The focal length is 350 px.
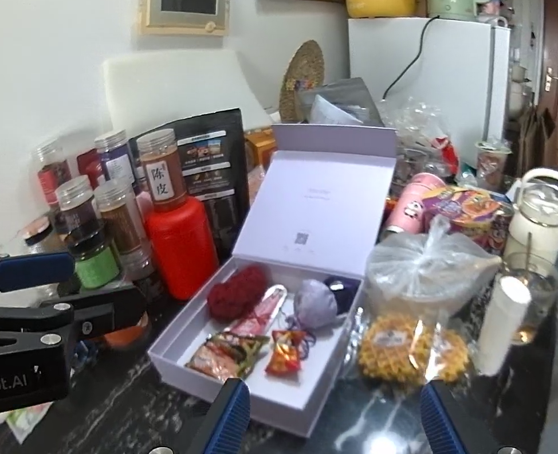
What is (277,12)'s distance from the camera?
86.4cm

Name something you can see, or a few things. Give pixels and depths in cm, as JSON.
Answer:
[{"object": "red crocheted heart", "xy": [235, 293], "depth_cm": 48.9}, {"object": "lavender sachet", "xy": [314, 304], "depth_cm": 44.7}, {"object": "open lavender gift box", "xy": [183, 373], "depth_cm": 38.6}]

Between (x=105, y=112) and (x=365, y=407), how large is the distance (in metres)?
0.652

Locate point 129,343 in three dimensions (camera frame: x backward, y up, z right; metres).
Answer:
(-0.490, -0.166, -0.236)

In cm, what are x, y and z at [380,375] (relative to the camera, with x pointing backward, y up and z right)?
(-37.2, -17.1, 11.6)

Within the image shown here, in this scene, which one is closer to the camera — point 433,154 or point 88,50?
point 88,50

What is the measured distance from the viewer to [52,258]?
178mm

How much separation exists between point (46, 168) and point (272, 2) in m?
0.707

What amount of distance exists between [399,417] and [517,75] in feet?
5.712

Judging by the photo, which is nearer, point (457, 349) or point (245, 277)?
point (457, 349)

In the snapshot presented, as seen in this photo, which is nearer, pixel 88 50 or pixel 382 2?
pixel 88 50

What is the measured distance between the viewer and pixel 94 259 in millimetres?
438

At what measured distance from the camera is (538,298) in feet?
1.087

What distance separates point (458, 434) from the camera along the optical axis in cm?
7.2

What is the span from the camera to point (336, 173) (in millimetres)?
580

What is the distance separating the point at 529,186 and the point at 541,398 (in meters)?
0.329

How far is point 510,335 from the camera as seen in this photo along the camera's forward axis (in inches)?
12.68

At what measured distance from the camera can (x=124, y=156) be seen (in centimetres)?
53.5
